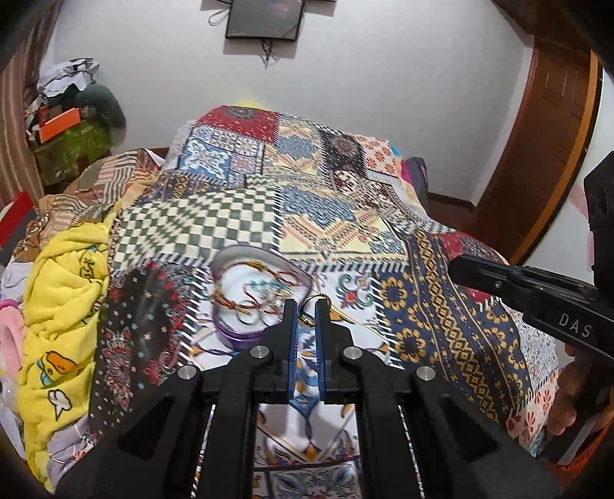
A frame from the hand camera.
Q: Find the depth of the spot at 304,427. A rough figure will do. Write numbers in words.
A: Fourteen centimetres
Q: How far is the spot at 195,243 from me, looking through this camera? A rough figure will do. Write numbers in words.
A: Twenty-five centimetres
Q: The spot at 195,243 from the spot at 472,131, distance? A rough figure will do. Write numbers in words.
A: Two hundred nine centimetres
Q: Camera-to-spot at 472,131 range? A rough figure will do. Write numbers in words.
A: One hundred forty centimetres
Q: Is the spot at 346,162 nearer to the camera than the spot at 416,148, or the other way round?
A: The spot at 346,162
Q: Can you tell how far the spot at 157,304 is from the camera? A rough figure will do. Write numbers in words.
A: Twenty centimetres
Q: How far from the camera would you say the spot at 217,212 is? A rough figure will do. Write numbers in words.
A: Twenty-eight centimetres
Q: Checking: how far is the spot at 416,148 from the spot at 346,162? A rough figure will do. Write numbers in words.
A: One hundred twenty-one centimetres
